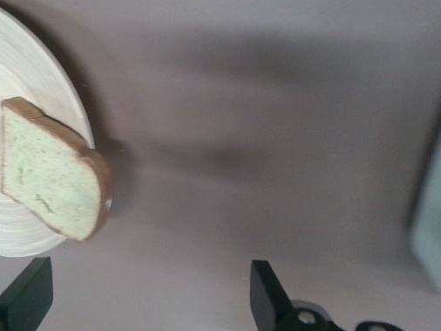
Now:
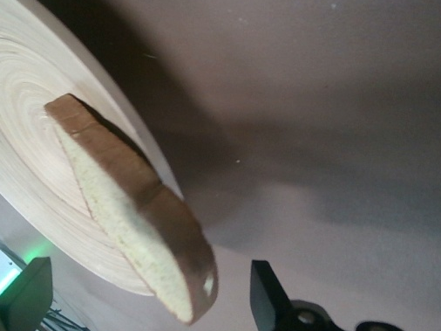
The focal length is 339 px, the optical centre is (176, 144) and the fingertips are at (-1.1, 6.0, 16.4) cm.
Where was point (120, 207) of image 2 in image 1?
[60, 161]
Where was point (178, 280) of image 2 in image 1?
[93, 199]
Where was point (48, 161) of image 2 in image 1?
out of view
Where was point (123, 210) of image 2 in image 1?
[62, 162]
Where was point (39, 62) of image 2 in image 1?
[3, 73]
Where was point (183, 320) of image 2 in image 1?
[82, 237]
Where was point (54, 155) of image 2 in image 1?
out of view
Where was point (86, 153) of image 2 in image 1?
[41, 129]
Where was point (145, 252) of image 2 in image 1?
[66, 194]
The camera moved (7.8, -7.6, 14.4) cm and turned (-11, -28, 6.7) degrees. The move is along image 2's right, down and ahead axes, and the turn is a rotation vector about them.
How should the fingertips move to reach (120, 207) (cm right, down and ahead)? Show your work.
Match in image 1: (60, 161)
Lens distortion: small
Corrected for the turn = (60, 161) rotated by (11, 28, -6.7) degrees = (229, 98)
Parallax in x = 229 - 120 = 109 px
Pixels from centre = 229 - 176 = 53 px
Depth = (focal length * move right - pixels from centre * move ahead) / parallax = (339 * 7.8 - 53 * 14.4) / 109 = (2644.2 - 763.2) / 109 = 1881 / 109 = 17.3 cm
Right of the camera = (x - centre x) * depth / focal length = (120 - 176) * 17.3 / 339 = -2.9 cm
Down from the camera = (y - centre y) * depth / focal length = (207 - 144) * 17.3 / 339 = 3.2 cm
From the fingertips = (right, down, depth) - fingertips = (-2.9, 3.2, 17.3) - (-1.1, 6.0, 16.4) = (-1.8, -2.8, 0.9) cm
Is that point where the fingertips would close? no
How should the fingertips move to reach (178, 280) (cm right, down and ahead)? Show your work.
Match in image 1: (93, 199)
Lens distortion: small
Corrected for the turn = (93, 199) rotated by (11, 28, -6.7) degrees = (265, 132)
Parallax in y = 132 - 280 = -148 px
Pixels from centre = 132 - 144 = -12 px
Depth = (focal length * move down - pixels from centre * move ahead) / parallax = (339 * (-7.6) - (-12) * 14.4) / (-148) = (-2576.4 - (-172.8)) / (-148) = -2403.6 / (-148) = 16.2 cm
Right of the camera = (x - centre x) * depth / focal length = (178 - 176) * 16.2 / 339 = 0.1 cm
Down from the camera = (y - centre y) * depth / focal length = (280 - 144) * 16.2 / 339 = 6.5 cm
From the fingertips = (right, down, depth) - fingertips = (0.1, 6.5, 16.2) - (-1.1, 6.0, 16.4) = (1.2, 0.5, -0.2) cm
Is that point where the fingertips would close? yes
